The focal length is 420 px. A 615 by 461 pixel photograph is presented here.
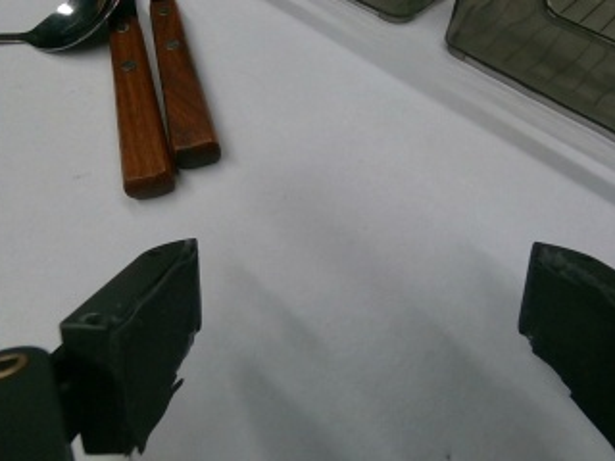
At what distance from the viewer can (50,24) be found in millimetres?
182

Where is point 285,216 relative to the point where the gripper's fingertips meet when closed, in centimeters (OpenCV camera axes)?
(-1.9, -1.1, 2.6)

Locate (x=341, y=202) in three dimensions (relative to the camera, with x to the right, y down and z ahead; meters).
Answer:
(0.011, -0.009, 0.141)

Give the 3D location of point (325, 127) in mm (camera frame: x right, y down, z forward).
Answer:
(7, -39, 160)

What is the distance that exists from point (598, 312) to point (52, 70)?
0.686ft

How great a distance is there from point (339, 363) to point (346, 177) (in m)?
0.065

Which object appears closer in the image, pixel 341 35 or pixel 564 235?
pixel 564 235

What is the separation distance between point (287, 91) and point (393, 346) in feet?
0.364

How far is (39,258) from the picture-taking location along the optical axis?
0.425 ft

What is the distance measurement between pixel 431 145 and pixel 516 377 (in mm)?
85

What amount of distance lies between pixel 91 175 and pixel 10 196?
2.6 centimetres

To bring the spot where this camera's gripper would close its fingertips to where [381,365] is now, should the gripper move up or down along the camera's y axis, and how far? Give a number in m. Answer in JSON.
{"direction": "down", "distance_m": 0.030}

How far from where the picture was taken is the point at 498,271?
126 mm

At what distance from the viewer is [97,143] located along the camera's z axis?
0.156 meters

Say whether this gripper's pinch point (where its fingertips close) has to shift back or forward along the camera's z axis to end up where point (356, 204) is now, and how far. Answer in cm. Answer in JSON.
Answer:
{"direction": "forward", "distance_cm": 2.8}

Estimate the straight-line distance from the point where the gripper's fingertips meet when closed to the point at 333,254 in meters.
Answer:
0.018

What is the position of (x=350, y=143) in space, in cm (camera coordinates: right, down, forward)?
(1.6, -3.3, 15.6)

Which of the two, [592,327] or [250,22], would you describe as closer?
[592,327]

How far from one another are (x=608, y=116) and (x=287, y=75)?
0.127m

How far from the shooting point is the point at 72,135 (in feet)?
0.519

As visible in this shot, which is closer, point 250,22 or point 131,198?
point 131,198

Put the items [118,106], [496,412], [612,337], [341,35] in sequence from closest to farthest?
[612,337] → [496,412] → [118,106] → [341,35]

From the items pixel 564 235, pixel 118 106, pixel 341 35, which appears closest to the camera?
pixel 564 235

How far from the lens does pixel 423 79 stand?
17.6 centimetres

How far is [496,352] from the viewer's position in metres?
0.113

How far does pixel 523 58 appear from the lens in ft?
0.536

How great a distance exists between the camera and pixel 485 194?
0.467ft
